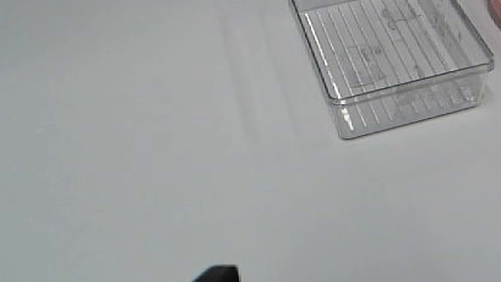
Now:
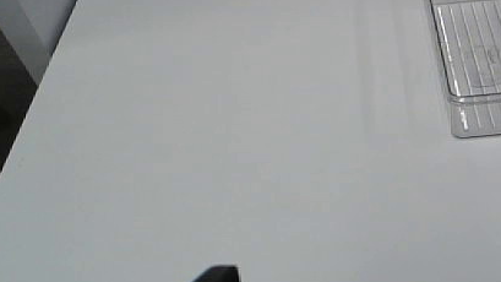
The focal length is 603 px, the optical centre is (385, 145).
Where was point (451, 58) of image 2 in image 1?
[326, 62]
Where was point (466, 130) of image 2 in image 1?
[352, 131]
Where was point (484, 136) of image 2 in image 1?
[370, 134]
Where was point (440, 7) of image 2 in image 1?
[307, 14]
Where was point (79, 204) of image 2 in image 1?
out of view
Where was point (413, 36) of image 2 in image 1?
[284, 45]
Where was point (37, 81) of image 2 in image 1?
out of view
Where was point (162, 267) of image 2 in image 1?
out of view
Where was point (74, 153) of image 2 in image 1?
out of view
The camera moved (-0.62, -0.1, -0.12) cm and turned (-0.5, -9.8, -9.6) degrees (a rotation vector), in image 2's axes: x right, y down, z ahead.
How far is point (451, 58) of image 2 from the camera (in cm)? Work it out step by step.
Same point in image 1: (326, 62)
Lens distortion: small
Corrected for the turn = (326, 62) rotated by (0.5, 9.8, 9.6) degrees = (444, 57)
Parallax in x = 444 - 451 = -7 px, too small to triangulate
Estimated depth: about 53.7 cm
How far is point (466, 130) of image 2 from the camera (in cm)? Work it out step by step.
Same point in image 1: (352, 131)
Lens distortion: small
Corrected for the turn = (352, 131) rotated by (0.5, 9.8, 9.6) degrees = (458, 129)
Parallax in x = 458 - 466 = -8 px, too small to triangulate
Estimated depth: about 47.2 cm
